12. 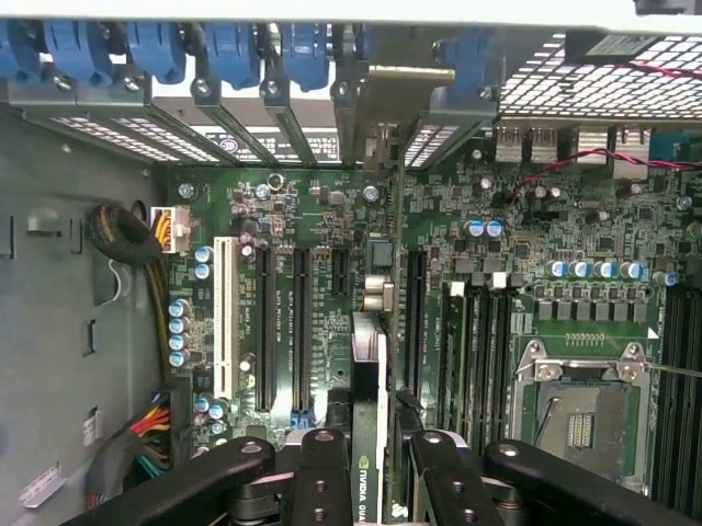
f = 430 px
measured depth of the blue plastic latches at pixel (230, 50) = 10.9 centimeters
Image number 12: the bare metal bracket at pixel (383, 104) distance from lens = 12.7 centimeters
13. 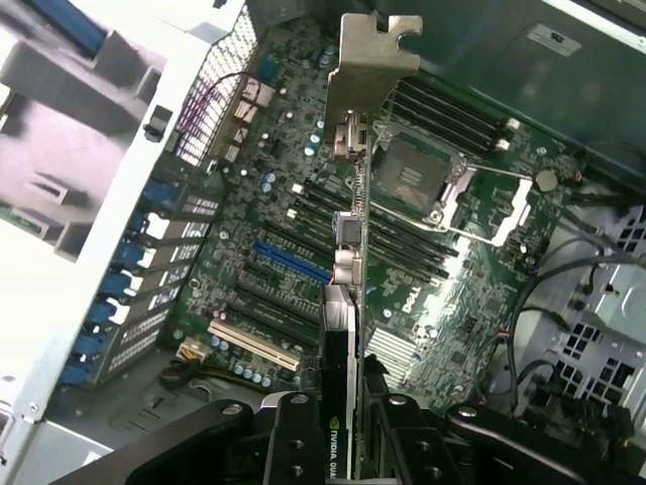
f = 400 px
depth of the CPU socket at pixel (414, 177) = 35.8 centimeters
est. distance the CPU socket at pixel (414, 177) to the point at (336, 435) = 27.4 centimeters
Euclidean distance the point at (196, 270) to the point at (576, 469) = 32.9 centimeters
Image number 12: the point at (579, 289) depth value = 23.5 centimeters
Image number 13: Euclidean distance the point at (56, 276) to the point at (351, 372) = 35.8 centimeters
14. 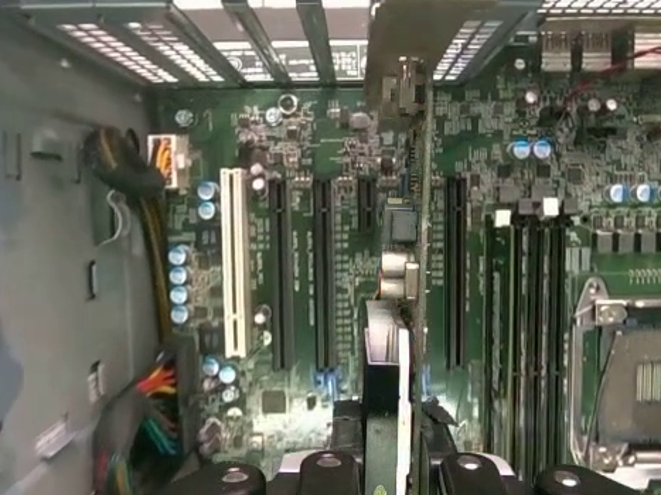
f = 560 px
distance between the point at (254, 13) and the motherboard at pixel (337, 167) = 10.6 centimeters
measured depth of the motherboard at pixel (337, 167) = 26.1 centimeters
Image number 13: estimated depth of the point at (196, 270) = 36.1 centimeters
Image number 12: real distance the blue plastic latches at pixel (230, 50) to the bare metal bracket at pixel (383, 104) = 4.4 centimeters
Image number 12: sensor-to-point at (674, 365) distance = 23.6 centimeters
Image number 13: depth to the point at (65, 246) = 33.7 centimeters
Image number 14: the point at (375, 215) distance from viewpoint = 25.9 centimeters
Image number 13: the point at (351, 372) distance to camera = 13.0 centimeters
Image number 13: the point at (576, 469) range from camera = 7.7 centimeters
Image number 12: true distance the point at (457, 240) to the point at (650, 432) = 15.5 centimeters
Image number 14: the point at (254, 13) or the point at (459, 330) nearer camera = the point at (254, 13)
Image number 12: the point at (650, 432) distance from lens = 24.0 centimeters
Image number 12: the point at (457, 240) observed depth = 23.3 centimeters
